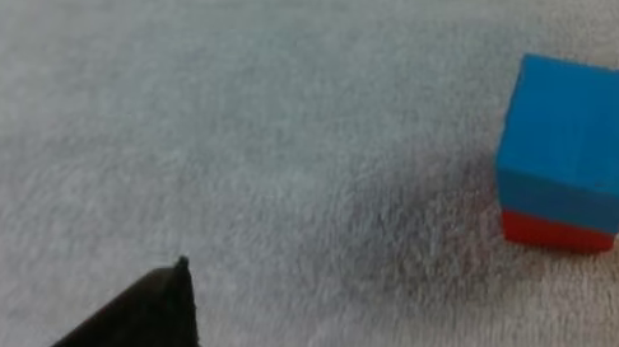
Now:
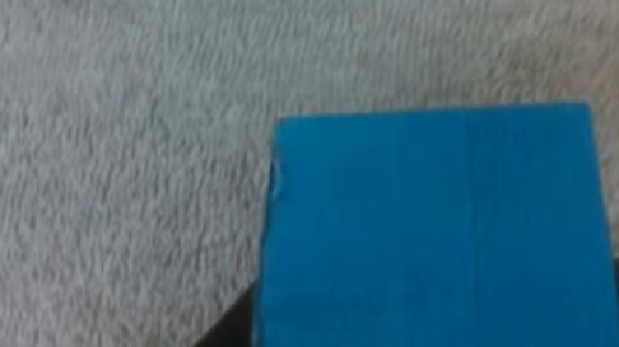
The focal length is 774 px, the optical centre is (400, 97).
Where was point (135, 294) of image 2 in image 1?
out of view
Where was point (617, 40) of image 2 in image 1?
[395, 332]
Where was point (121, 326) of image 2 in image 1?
out of view
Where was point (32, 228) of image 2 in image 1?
out of view
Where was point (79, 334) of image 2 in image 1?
out of view
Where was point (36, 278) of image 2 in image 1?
out of view
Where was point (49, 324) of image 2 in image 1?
out of view
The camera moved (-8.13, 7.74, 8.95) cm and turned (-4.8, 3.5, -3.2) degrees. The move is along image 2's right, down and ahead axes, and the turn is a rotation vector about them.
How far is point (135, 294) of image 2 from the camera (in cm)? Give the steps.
In image 1: out of view, so can't triangulate
Depth ≈ 19.1 cm
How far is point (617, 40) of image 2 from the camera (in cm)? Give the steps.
In image 1: (395, 332)
Lens distortion: small
With the camera's turn undone = (395, 332) rotated by (4.8, -3.5, 3.2) degrees = (337, 261)
Parallax in x = 337 - 617 = -280 px
Pixels from centre = 337 - 400 = -63 px
Depth = (focal length * move right - pixels from centre * move ahead) / parallax = (774 * (-8.13) - (-63) * 8.95) / (-280) = (-6292.62 - (-563.85)) / (-280) = -5728.77 / (-280) = 20.5 cm
